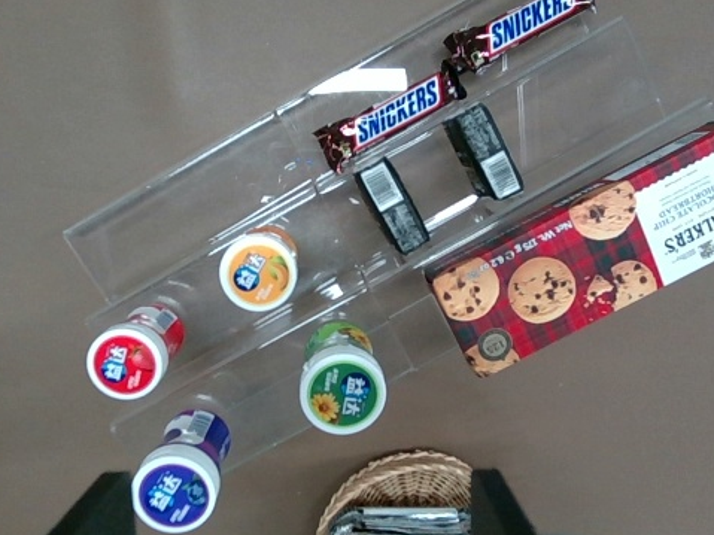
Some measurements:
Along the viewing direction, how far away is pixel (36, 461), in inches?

Estimated at 23.7 inches.

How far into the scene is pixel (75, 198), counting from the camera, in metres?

Roughly 0.560 metres from the viewpoint.

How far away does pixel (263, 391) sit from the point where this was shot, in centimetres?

Looks like 53.0 centimetres.

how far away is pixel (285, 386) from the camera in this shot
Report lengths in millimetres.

Estimated at 538 millimetres.

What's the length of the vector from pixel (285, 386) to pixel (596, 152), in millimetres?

About 367 millimetres apart.

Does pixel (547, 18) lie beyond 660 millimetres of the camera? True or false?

False.

